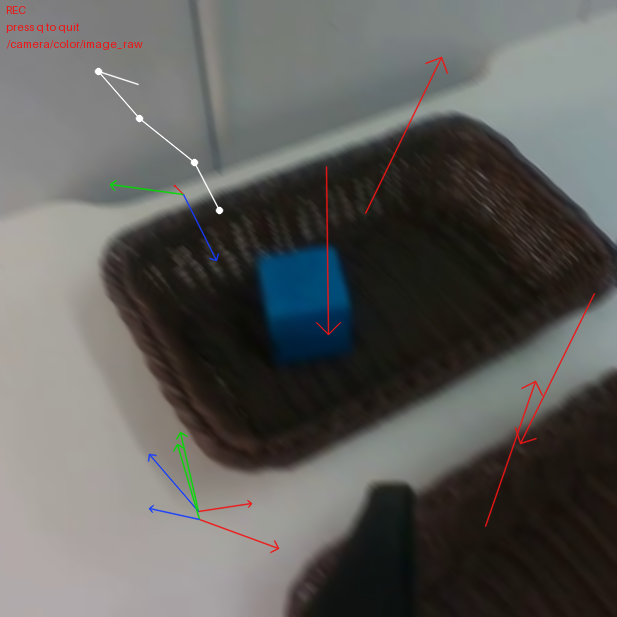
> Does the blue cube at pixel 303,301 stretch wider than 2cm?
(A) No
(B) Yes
(B) Yes
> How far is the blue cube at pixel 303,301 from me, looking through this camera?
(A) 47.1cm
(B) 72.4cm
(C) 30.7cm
(A) 47.1cm
